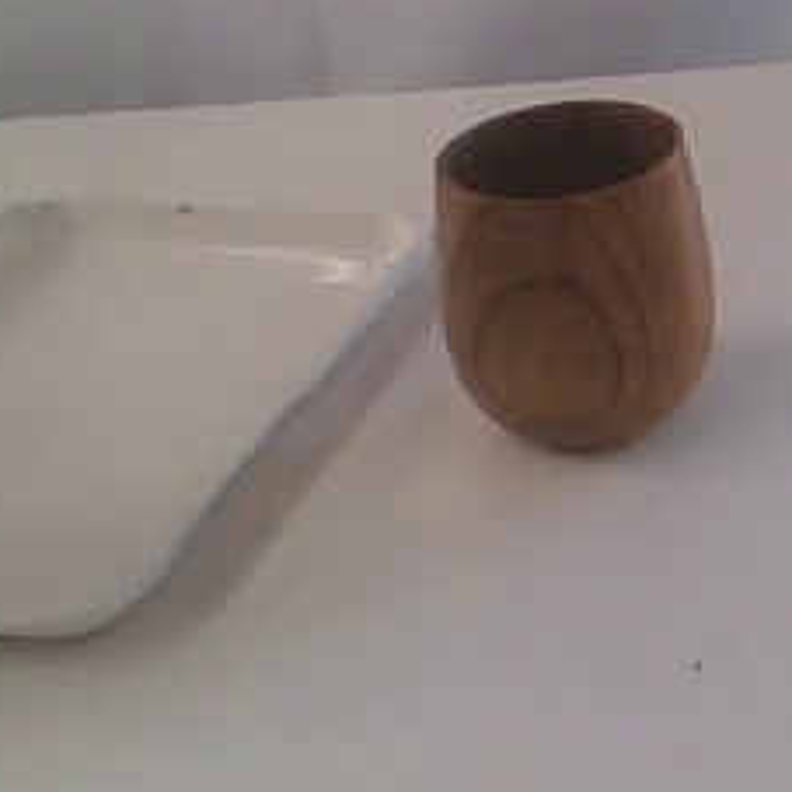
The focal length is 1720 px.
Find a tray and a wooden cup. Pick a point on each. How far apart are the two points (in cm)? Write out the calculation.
Tray: at (15, 413), depth ≈ 54.4 cm
Wooden cup: at (570, 277), depth ≈ 44.3 cm
Gap across the image ≈ 17.4 cm
Depth gap = 54.4 - 44.3 = 10.1 cm
Straight-line distance = sqrt(gap across the image^2 + depth gap^2) = sqrt(17.4^2 + 10.1^2) = 20.1 cm
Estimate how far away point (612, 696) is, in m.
0.393
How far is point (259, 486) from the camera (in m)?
0.491
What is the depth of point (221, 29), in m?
0.780
